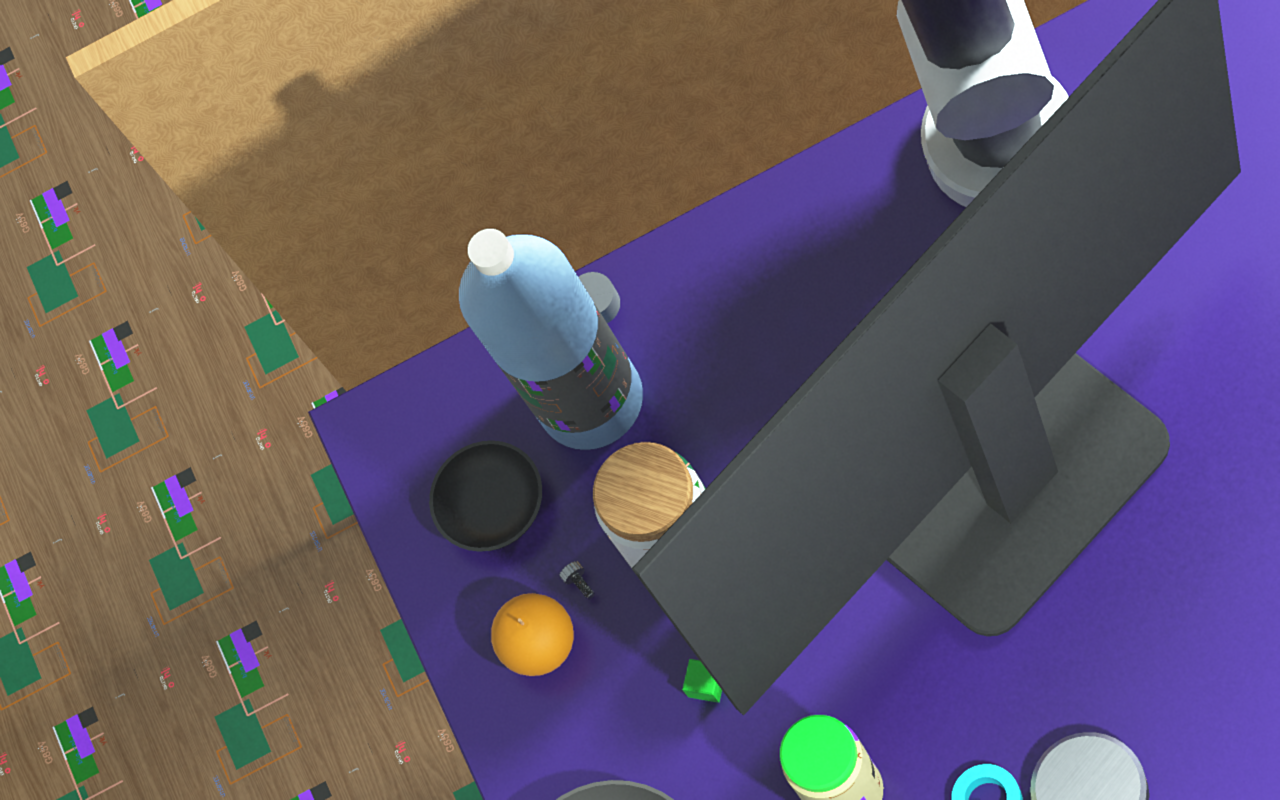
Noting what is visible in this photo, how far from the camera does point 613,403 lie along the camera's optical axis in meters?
2.578

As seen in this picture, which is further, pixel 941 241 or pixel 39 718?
pixel 39 718

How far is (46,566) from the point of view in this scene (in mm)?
3428

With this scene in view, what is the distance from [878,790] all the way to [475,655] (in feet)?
1.147

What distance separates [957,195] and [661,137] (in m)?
0.412

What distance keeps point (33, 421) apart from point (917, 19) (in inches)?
56.35

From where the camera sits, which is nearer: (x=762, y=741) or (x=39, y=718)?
(x=762, y=741)

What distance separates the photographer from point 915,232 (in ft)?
8.642

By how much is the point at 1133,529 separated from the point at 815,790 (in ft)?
1.115

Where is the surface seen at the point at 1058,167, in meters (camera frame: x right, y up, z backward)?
(0.282, 0.156, -2.205)

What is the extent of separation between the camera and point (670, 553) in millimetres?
2125

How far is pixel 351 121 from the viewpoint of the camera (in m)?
2.701

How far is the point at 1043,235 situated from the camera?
226.4cm

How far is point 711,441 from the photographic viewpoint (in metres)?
2.610

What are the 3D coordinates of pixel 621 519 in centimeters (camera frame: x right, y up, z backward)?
(-1.4, -9.0, -247.3)

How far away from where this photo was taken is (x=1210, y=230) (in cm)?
257.8

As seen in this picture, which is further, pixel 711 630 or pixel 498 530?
pixel 498 530

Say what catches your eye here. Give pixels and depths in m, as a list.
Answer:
- jar [828, 762]: 2.366 m
- bowl [485, 496]: 2.633 m
